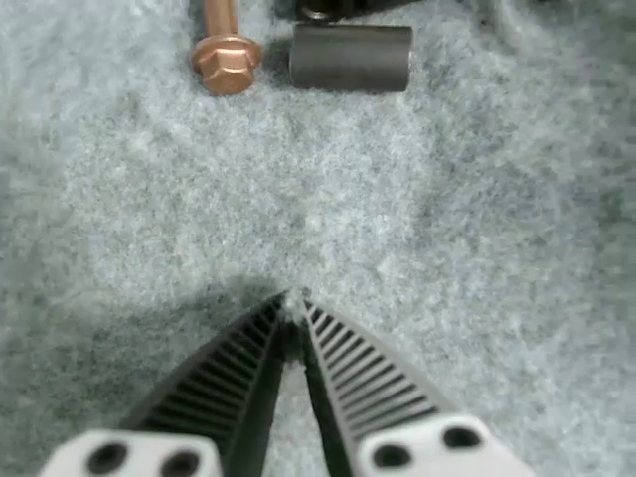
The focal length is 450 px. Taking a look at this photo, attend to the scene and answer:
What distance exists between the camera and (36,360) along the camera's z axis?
14.9 cm

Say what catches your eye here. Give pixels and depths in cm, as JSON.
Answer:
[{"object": "sleeve", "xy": [350, 59], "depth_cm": 13.6}]

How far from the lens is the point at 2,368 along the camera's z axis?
5.86 inches

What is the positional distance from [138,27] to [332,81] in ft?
0.232

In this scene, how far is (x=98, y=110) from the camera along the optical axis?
6.07 inches

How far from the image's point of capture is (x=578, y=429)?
134 millimetres

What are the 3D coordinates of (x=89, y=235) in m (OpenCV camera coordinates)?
(-0.077, -0.002, 0.151)

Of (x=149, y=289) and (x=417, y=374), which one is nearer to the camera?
(x=417, y=374)

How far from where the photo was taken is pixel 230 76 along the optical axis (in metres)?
0.142

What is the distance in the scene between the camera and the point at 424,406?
8.2cm

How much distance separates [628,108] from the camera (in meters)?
0.138

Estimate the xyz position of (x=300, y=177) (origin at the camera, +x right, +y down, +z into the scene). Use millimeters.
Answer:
(-6, -20, 146)

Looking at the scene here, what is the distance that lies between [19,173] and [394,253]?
5.01 inches

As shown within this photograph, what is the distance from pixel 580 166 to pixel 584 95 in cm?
2.2

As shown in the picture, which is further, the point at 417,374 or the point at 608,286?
the point at 608,286

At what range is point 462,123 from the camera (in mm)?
142

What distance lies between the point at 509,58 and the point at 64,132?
5.90 inches
